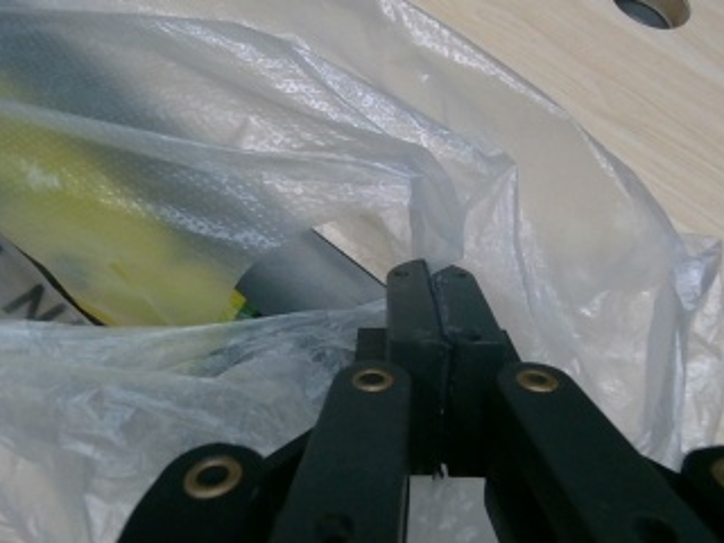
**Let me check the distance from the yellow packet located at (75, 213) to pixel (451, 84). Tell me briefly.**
Approximately 16.3 centimeters.

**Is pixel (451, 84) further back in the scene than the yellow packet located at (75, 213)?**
Yep.

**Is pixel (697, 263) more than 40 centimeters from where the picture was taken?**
Nope.

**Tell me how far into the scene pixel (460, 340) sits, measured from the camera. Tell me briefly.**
The camera is 7.9 centimeters from pixel (460, 340).

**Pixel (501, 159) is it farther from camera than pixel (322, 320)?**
Yep.

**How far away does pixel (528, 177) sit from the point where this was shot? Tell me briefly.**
Around 21.0 centimeters.

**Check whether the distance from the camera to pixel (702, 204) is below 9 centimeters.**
Nope.

